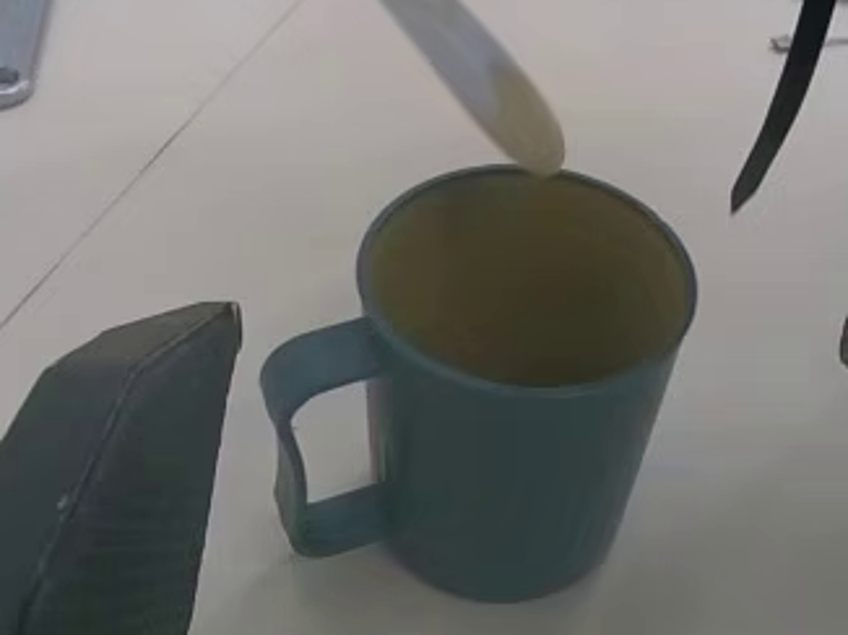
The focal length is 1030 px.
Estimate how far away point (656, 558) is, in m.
0.297
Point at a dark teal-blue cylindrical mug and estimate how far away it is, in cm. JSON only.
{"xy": [537, 409], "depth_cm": 22.4}
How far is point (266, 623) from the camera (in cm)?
27.8
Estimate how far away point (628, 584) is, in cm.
29.1
